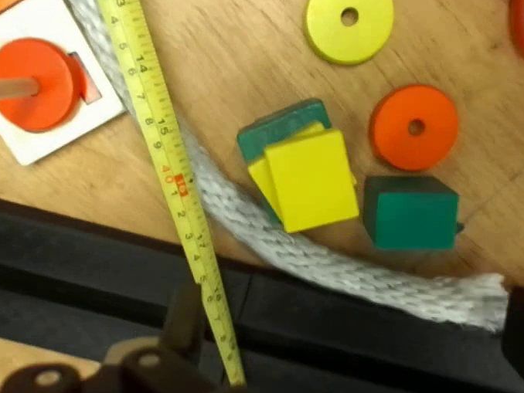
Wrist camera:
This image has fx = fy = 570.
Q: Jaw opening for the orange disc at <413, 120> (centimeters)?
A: 3.7 cm wide.
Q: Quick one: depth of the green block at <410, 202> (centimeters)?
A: Looks like 22.7 cm.
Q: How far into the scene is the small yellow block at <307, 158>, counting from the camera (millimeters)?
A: Depth: 212 mm.
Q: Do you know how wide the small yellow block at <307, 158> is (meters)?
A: I'd put it at 0.029 m.
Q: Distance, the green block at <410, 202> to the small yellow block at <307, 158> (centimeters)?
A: They're about 4.8 cm apart.
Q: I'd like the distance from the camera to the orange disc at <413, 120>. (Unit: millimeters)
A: Roughly 246 mm.
